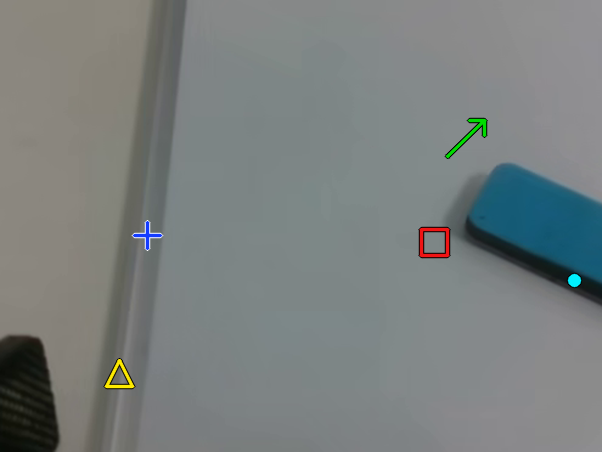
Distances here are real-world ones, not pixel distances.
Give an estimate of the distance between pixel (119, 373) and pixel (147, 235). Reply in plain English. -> Roughly 3.4 in.
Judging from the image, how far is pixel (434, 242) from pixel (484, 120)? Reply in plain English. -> They're about 3.9 in apart.
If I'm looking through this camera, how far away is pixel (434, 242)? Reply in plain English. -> About 17.1 in.
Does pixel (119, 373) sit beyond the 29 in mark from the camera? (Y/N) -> N
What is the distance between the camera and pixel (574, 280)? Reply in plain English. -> I'd say 15.7 in.
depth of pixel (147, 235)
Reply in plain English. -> About 17.6 in from the camera.
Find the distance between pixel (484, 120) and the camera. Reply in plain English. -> Roughly 18.8 in from the viewpoint.
